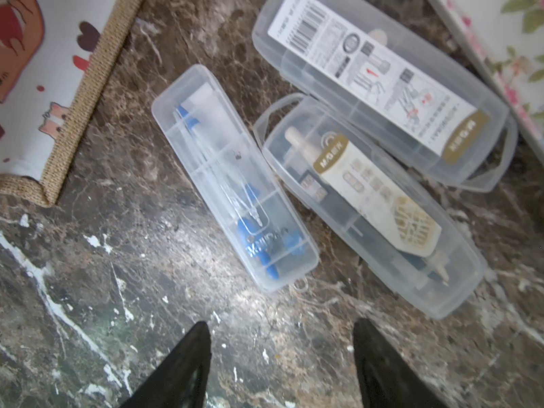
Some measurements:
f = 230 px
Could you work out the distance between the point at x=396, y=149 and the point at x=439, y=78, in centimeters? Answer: 3.4 centimeters
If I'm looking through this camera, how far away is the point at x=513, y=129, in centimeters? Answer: 10.2 centimeters
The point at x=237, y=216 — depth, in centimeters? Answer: 13.2 centimeters
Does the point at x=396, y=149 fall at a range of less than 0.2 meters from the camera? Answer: yes
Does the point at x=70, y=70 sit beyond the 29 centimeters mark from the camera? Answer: no
